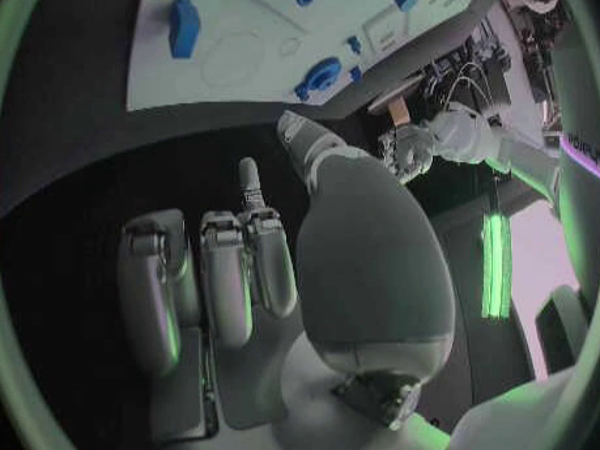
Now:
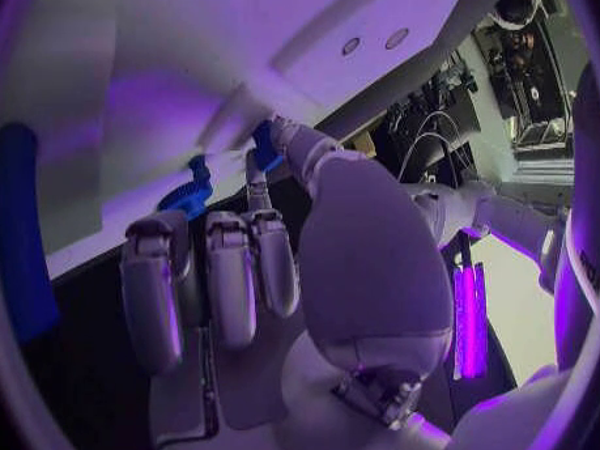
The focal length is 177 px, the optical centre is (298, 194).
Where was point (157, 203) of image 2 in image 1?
[312, 64]
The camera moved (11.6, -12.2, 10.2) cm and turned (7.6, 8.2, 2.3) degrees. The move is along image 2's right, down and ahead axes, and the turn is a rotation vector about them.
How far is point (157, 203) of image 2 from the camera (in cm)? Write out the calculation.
In image 1: (312, 64)
Lens distortion: too large to triangulate
Estimated depth ≈ 13.7 cm
